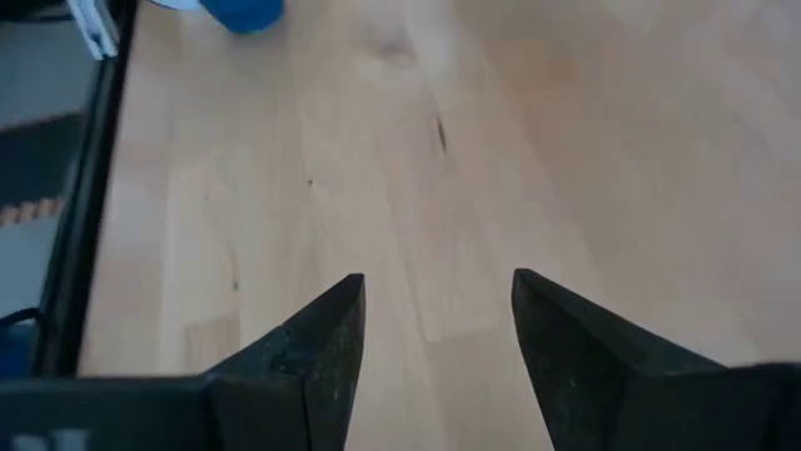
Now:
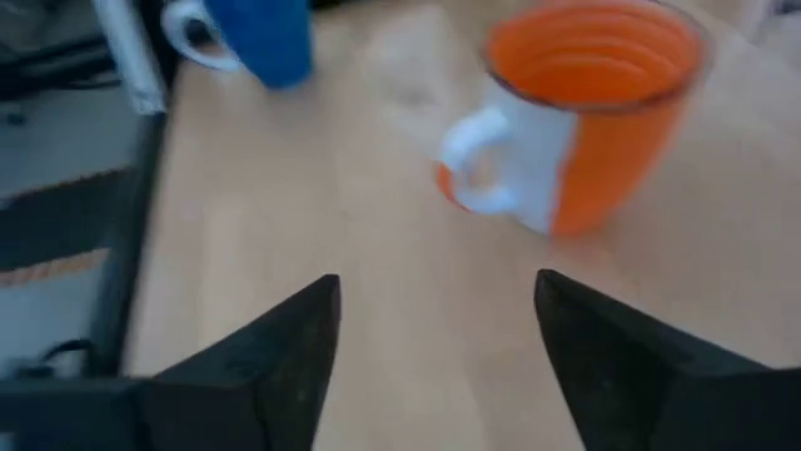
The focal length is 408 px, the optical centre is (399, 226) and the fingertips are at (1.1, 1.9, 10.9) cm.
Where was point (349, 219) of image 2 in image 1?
[314, 187]
